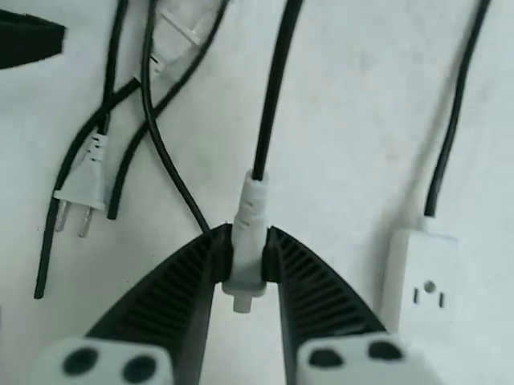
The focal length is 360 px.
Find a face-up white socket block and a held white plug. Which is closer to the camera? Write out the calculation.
Face-up white socket block: pixel (422, 281), depth: about 17.8 cm
Held white plug: pixel (250, 200), depth: about 11.9 cm
Comparison: 11.9 < 17.8
Closer to the camera: held white plug
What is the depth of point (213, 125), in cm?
20.0
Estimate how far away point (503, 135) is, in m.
0.192
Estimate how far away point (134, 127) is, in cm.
20.2
